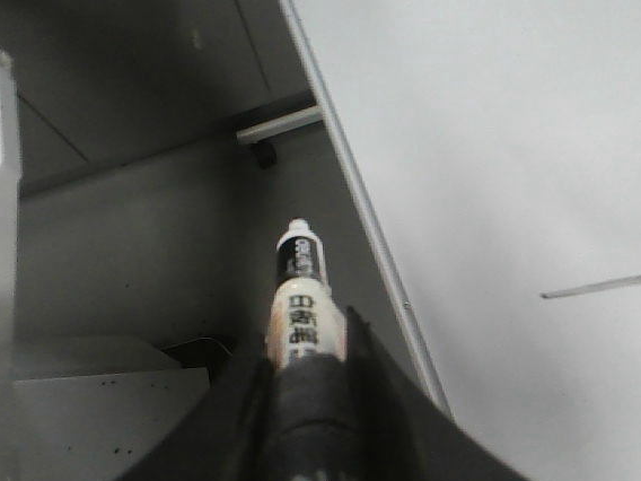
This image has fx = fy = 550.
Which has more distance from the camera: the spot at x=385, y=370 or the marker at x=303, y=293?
I think the marker at x=303, y=293.
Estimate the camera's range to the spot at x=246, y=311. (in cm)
I'd say 112.9 centimetres.
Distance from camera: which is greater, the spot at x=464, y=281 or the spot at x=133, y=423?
The spot at x=133, y=423 is further away.
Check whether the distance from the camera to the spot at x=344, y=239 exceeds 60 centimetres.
Yes
